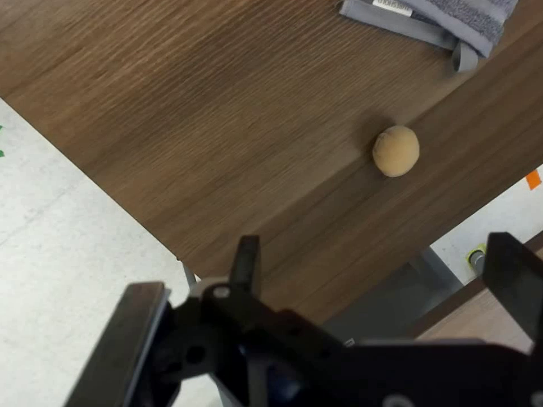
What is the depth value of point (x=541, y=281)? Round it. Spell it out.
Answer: Twelve centimetres
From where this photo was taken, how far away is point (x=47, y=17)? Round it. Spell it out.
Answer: Thirty-two centimetres
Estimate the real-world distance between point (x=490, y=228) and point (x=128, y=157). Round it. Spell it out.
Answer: Two hundred three centimetres
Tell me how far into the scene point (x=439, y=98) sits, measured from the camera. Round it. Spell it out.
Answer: Forty-one centimetres
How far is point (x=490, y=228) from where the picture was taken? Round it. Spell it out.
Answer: One hundred ninety-nine centimetres
